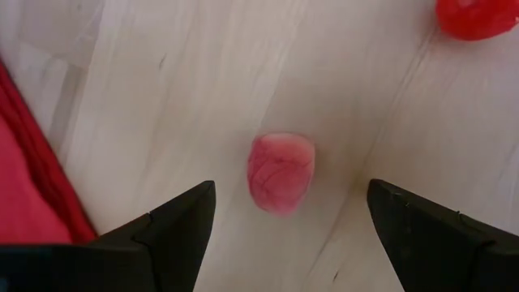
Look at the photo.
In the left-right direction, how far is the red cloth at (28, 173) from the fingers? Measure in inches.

4.9 inches left

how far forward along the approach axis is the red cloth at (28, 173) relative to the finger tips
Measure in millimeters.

19 millimeters

